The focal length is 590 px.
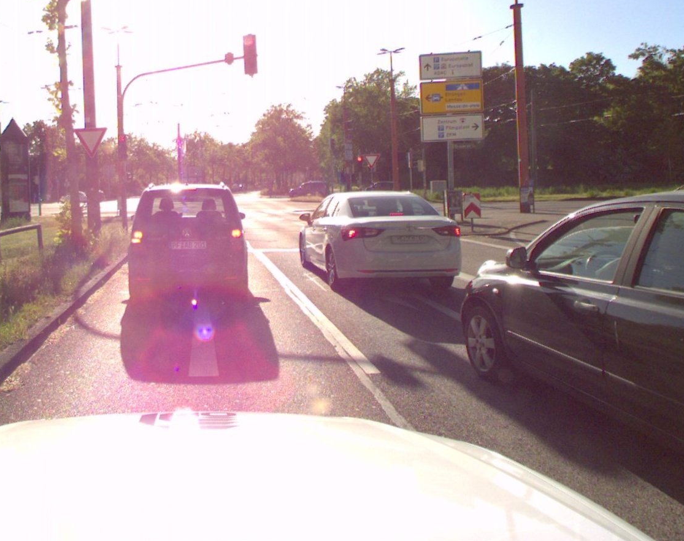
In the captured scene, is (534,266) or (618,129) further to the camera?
(618,129)

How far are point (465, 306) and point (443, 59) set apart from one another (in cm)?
1935

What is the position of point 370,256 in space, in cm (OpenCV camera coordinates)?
(30, -20, 860)

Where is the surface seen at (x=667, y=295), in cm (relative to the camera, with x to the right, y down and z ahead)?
(153, 9, 356)

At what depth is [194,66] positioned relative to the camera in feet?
54.1

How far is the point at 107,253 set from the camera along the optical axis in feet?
39.9

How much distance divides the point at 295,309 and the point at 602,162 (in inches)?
2727

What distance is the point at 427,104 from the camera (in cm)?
2331

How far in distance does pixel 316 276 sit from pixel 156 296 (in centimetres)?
323

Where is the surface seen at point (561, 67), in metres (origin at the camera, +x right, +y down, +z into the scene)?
(24.20, -23.49, 75.80)

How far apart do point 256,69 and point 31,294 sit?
11.3 metres

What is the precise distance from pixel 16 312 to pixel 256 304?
3111mm

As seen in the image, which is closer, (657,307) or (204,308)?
(657,307)

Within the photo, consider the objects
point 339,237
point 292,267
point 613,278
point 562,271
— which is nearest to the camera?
point 613,278

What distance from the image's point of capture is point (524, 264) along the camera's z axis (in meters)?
4.88

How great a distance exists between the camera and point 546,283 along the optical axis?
4476 millimetres

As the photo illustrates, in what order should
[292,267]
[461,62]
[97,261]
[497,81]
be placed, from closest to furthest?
[97,261] < [292,267] < [461,62] < [497,81]

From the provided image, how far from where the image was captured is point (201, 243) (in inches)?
313

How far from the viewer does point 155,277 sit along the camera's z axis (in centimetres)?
783

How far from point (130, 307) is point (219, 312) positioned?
1.21 m

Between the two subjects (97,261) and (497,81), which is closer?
(97,261)

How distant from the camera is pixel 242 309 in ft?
25.7

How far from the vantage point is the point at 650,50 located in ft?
236
